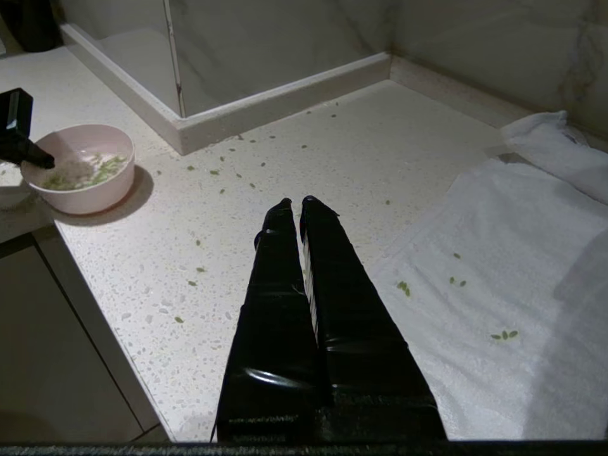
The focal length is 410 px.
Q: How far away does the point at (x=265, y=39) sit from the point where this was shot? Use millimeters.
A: 541 millimeters.
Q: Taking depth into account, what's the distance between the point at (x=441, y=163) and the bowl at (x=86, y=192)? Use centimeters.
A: 43.5 centimeters.
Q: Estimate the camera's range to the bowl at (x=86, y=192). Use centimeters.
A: 40.6 centimeters.
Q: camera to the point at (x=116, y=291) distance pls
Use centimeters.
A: 37.2 centimeters.
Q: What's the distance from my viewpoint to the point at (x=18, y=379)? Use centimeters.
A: 59.5 centimeters.
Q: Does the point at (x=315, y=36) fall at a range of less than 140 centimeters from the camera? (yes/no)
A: Yes.
